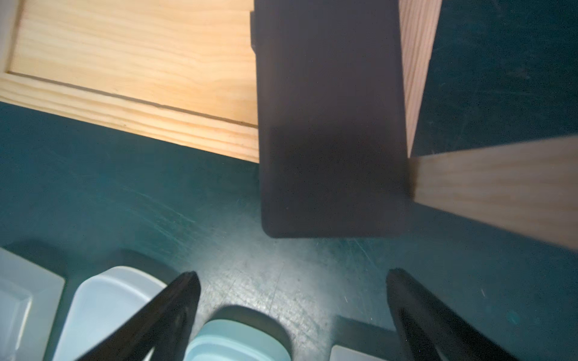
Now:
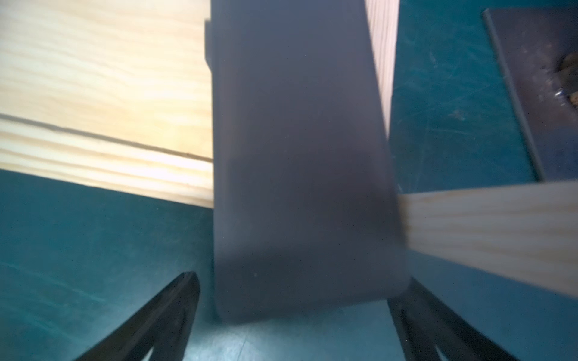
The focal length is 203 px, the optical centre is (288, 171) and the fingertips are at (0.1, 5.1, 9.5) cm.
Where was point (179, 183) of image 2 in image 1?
[237, 144]
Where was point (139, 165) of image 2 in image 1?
[209, 130]
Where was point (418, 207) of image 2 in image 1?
[425, 167]
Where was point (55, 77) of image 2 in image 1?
[154, 67]
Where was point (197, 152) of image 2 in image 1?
[248, 121]
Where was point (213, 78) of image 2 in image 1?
[258, 59]
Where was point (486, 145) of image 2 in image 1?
[556, 108]
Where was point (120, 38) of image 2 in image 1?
[192, 31]
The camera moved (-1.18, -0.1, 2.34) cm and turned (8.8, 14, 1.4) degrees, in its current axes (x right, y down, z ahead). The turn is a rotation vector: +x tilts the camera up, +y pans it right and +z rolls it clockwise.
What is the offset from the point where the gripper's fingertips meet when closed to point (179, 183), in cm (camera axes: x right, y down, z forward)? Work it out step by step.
Match in image 1: (237, 144)
Lens distortion: small
Corrected for the turn = (237, 144) rotated by (-8.8, -14, -1.4) degrees = (180, 176)
Shift in y = 176 - 183 = -7 px, too small to triangulate
Estimated depth: about 10.7 cm
Right of the camera = (x - centre x) * depth / focal length = (179 - 288) * 10.7 / 203 = -5.7 cm
Down from the camera = (y - centre y) * depth / focal length = (183 - 171) * 10.7 / 203 = 0.6 cm
Offset = (right, down, depth) - fingertips = (-5.7, 0.6, 10.7) - (0.1, 5.1, 9.5) = (-5.8, -4.5, 1.2) cm
Would closing now pinch that exact spot? no
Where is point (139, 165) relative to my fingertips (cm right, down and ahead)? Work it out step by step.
Match in image 1: (209, 130)
Lens distortion: small
Corrected for the turn = (209, 130) rotated by (-8.8, -14, -1.4) degrees = (146, 161)
Shift in x = 146 - 139 = 7 px, too small to triangulate
Estimated depth: about 10.4 cm
Right of the camera = (x - centre x) * depth / focal length = (139 - 288) * 10.4 / 203 = -7.6 cm
Down from the camera = (y - centre y) * depth / focal length = (165 - 171) * 10.4 / 203 = -0.3 cm
Offset = (right, down, depth) - fingertips = (-7.6, -0.3, 10.4) - (0.1, 5.1, 9.5) = (-7.7, -5.4, 0.9) cm
Would closing now pinch that exact spot? no
